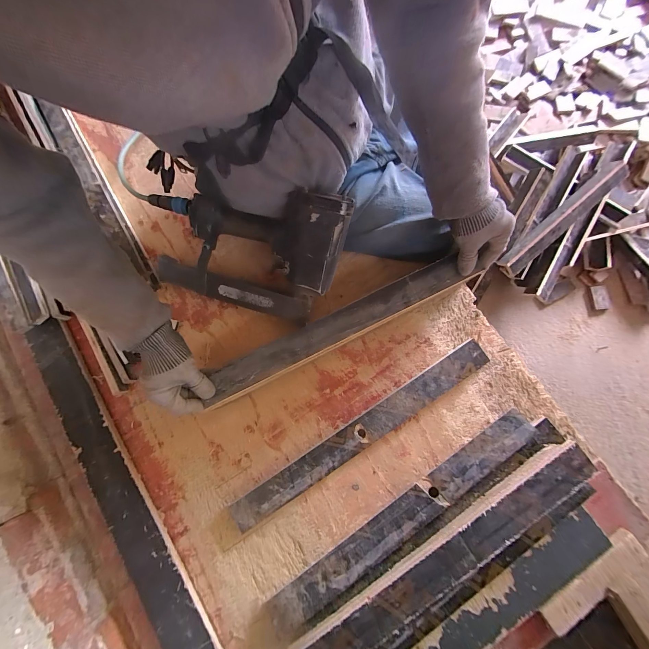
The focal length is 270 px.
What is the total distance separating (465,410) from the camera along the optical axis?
19.01 inches

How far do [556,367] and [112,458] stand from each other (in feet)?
4.704

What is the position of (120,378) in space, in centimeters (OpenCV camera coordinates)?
(-36.7, 9.6, 49.0)

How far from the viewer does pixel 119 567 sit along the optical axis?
451mm

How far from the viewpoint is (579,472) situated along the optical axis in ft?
1.302

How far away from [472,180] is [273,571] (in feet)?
2.134

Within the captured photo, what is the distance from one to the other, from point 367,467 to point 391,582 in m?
0.145

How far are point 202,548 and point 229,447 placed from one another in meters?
0.159

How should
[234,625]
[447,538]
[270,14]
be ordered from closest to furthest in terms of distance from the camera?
[270,14] → [447,538] → [234,625]

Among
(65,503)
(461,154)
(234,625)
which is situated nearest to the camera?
(461,154)

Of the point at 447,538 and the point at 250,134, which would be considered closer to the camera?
the point at 250,134

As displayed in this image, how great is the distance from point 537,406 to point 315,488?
414mm

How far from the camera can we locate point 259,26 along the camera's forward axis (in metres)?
0.185

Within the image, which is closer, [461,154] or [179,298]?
[461,154]

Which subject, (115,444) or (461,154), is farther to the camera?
(115,444)

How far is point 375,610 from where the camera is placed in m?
0.363

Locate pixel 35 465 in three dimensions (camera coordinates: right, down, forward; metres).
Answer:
(-0.524, 0.255, 0.495)

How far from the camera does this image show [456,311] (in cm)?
51.4

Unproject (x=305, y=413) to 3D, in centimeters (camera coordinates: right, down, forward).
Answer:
(-3.3, 15.8, 48.8)

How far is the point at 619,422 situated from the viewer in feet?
3.410

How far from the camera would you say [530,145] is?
3.770ft

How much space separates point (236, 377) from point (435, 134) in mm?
438

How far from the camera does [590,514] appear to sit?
0.439 metres
